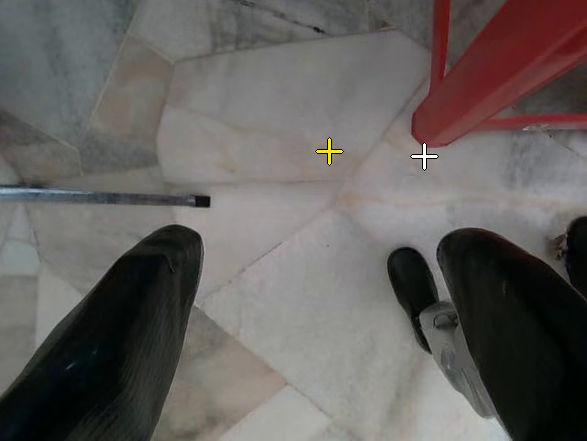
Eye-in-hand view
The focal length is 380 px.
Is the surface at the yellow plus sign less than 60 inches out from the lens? yes
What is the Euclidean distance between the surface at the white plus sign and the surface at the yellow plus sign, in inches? 6.6
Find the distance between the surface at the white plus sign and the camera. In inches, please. 25.9
